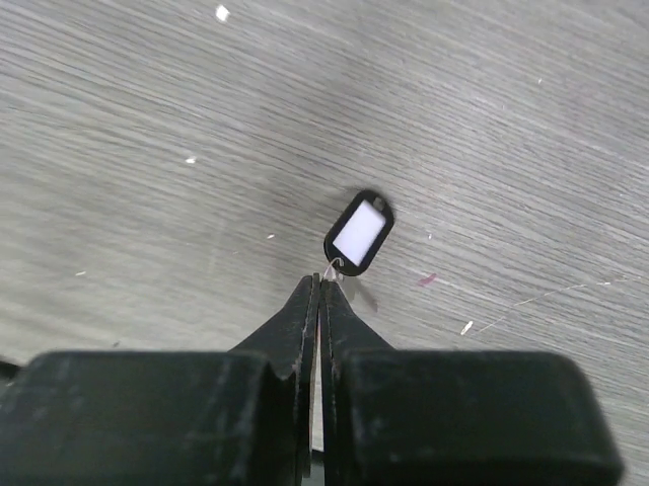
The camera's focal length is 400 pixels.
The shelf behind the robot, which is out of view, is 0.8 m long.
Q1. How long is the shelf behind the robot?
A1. 0.8 m

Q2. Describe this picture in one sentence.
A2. A dark two-fingered gripper points at a small black tag-like object with a white panel, lying on a scuffed grey wood-grain surface.

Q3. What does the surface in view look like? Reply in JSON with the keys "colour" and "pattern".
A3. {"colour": "grey", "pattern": "wood grain"}

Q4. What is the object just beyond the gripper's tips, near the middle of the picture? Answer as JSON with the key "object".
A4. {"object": "small black rounded tag-like item with a white rectangle on it"}

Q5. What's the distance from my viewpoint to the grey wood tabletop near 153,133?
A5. 6.8 in.

